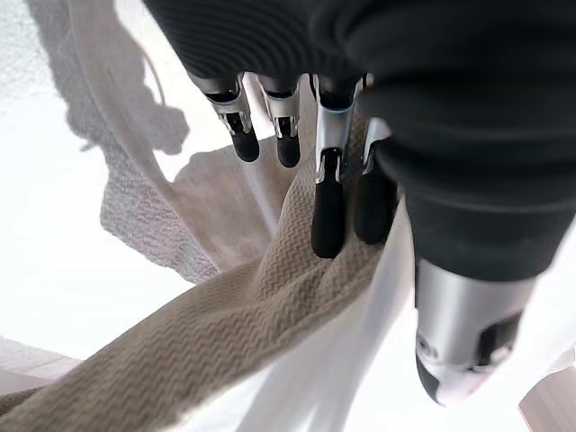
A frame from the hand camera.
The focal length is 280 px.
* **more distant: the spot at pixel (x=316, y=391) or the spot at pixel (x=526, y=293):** The spot at pixel (x=316, y=391).
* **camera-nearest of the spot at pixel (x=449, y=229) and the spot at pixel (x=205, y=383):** The spot at pixel (x=449, y=229).
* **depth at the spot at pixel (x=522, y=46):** 42 mm.
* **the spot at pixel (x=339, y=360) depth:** 97 mm.
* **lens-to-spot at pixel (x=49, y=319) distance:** 398 mm.
